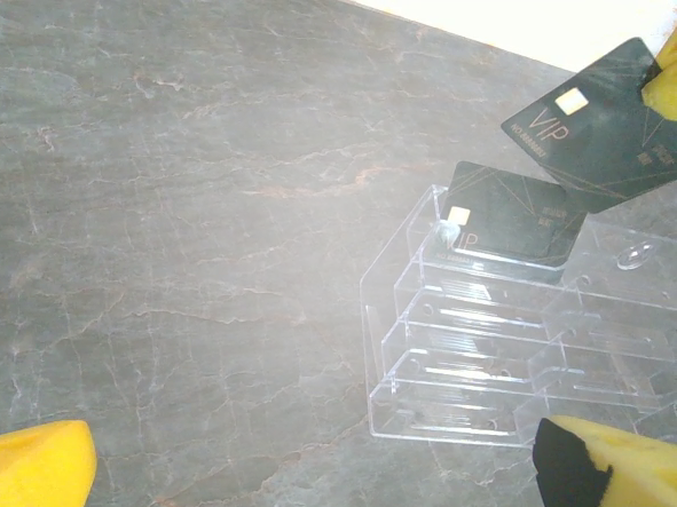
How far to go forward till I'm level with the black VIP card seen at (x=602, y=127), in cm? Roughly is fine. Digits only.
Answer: 13
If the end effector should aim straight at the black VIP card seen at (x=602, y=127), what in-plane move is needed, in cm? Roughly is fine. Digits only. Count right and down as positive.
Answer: [12, -5]
